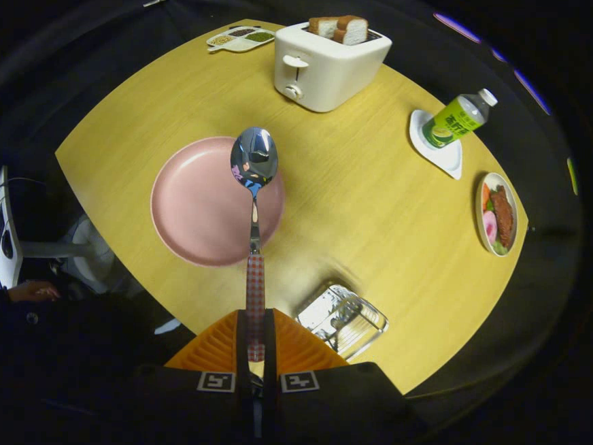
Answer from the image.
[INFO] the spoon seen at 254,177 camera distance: 0.170 m
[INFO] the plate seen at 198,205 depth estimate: 0.313 m
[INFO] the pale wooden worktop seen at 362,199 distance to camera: 0.339 m
